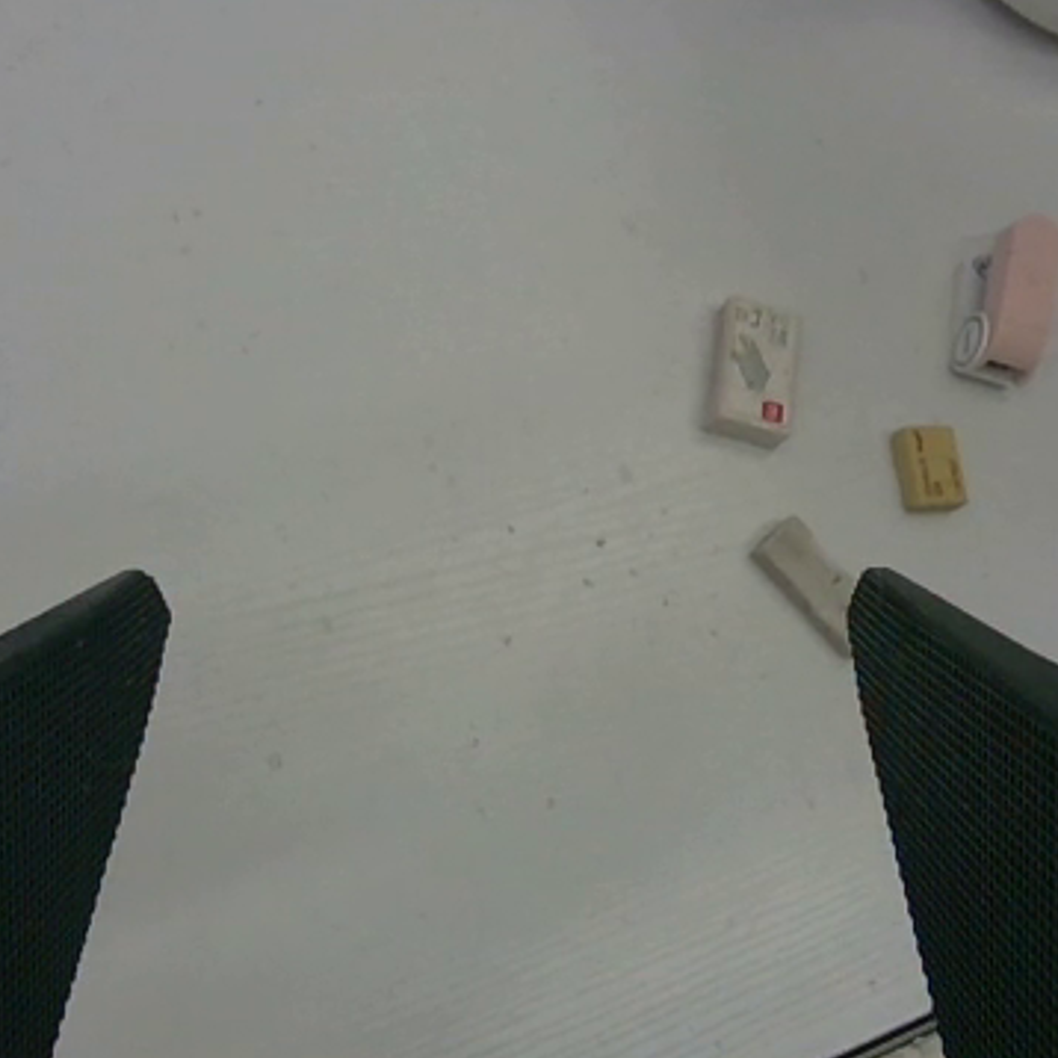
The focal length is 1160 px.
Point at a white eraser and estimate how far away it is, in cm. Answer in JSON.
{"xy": [758, 341], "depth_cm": 44.3}
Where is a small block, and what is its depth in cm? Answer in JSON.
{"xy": [929, 465], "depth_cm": 44.7}
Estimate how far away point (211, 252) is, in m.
0.421
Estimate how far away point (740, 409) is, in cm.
43.1
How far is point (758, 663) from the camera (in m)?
0.416
